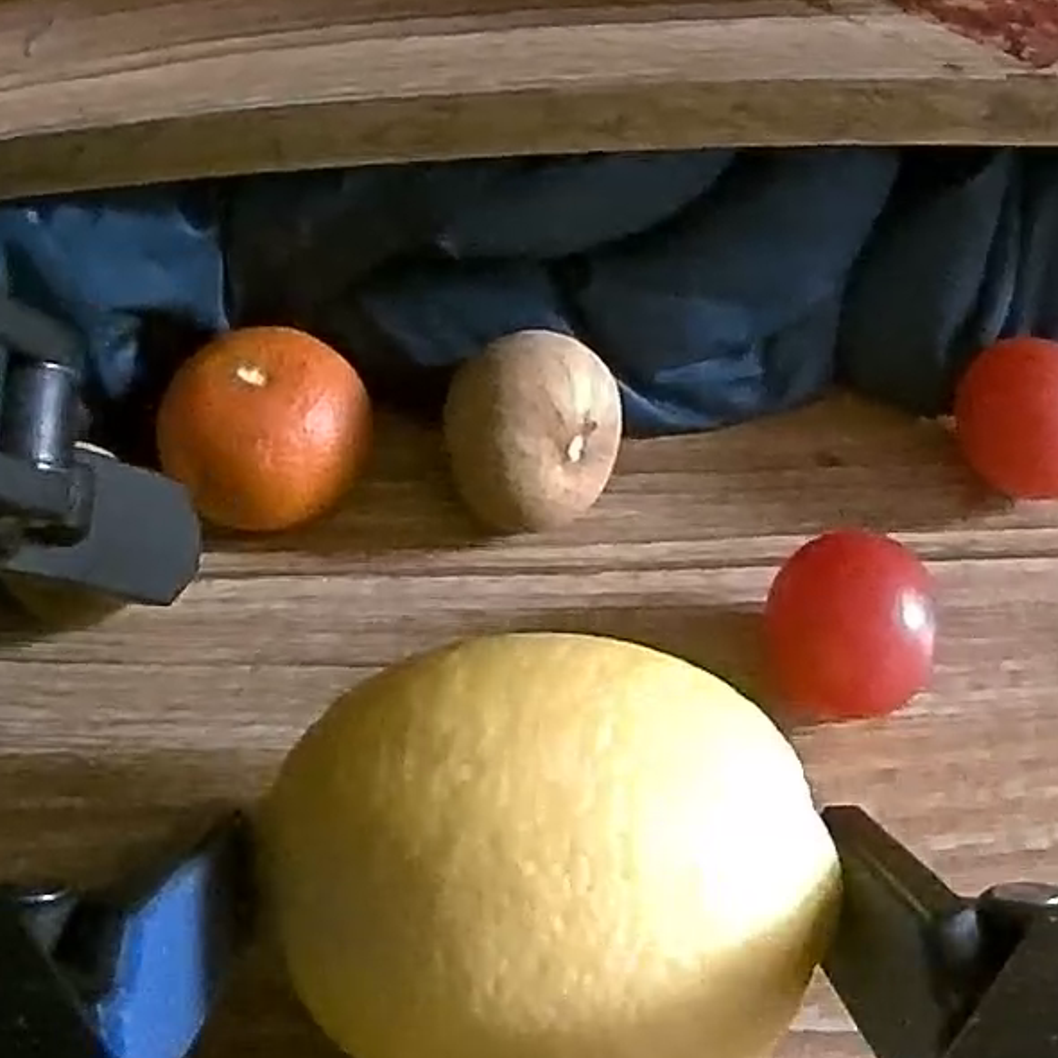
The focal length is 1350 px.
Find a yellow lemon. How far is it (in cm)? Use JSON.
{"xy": [546, 874], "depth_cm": 10.9}
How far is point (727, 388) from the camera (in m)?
0.215
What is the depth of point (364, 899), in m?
0.114
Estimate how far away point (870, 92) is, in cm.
16.8
